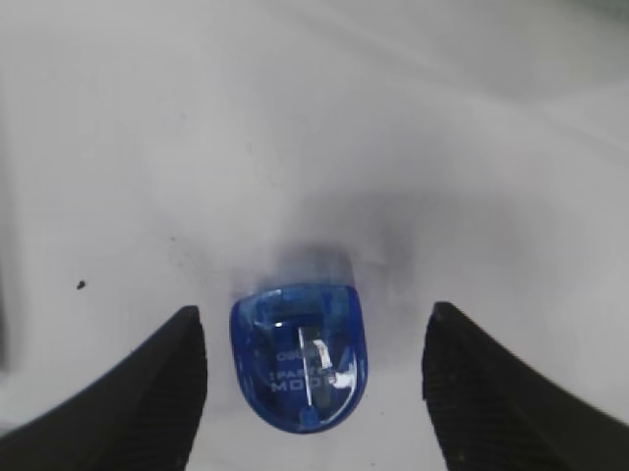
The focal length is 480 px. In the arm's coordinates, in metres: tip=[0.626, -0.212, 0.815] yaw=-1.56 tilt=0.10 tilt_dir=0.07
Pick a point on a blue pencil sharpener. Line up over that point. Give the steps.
Blue pencil sharpener: pixel (300, 350)
Spot straight below the gripper: (311, 300)
Gap right in the image ≈ -0.003 m
Gap up in the image ≈ -0.012 m
Image right, in the arm's axes = (cos(yaw), sin(yaw)) = (cos(-1.56), sin(-1.56)) = (0.011, -1.000)
Image up, in the arm's axes = (-sin(yaw), cos(yaw)) = (1.000, 0.011)
Move = gap right * image right + gap up * image up = -0.003 * (0.011, -1.000) + (-0.012) * (1.000, 0.011) = (-0.012, 0.003) m
Goal = tip + move = (0.626, -0.212) + (-0.012, 0.003) = (0.614, -0.209) m
Distance to move = sqrt((-0.012)^2 + 0.003^2) = 0.012 m
Lined up already (within 0.02 m)? 0.012 < 0.02, so yes
